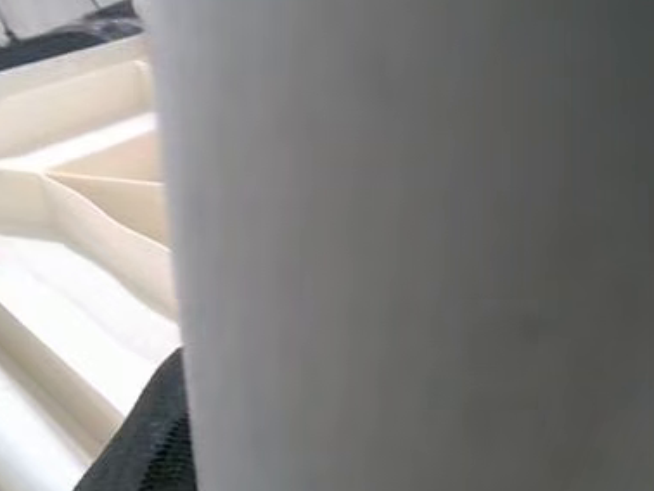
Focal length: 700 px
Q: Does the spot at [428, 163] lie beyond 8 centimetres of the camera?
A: nope
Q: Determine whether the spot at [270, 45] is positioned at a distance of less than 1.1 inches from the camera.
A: nope
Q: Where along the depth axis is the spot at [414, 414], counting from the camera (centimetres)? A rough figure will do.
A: 5 centimetres
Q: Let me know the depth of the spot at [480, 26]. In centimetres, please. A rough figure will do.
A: 4 centimetres
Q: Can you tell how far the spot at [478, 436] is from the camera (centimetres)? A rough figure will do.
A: 5 centimetres
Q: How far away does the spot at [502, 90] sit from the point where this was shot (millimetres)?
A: 43 millimetres
